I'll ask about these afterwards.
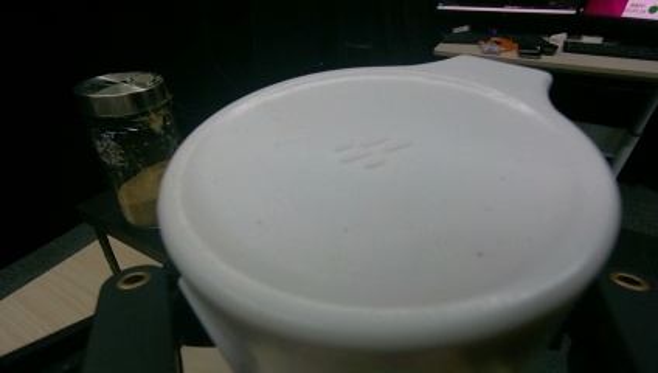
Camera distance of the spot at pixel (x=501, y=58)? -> 130 centimeters
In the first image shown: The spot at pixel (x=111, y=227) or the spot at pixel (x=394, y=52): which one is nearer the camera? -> The spot at pixel (x=111, y=227)
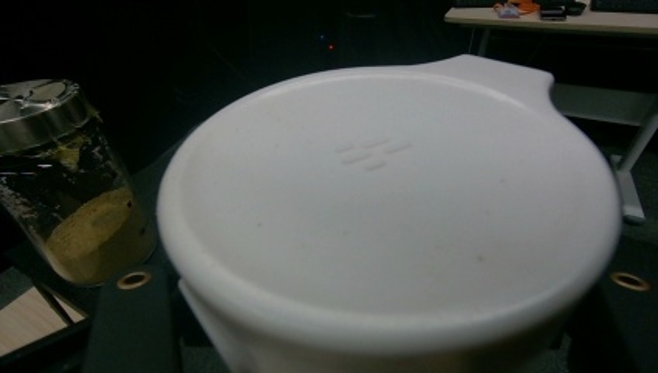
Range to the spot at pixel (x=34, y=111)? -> 17 centimeters
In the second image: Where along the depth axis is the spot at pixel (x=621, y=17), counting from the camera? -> 116 centimeters
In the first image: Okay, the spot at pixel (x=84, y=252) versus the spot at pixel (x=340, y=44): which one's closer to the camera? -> The spot at pixel (x=84, y=252)
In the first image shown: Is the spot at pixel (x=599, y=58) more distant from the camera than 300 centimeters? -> No
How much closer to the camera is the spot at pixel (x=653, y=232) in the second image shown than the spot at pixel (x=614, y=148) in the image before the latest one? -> 38 centimeters
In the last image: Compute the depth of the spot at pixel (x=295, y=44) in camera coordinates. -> 176 centimeters
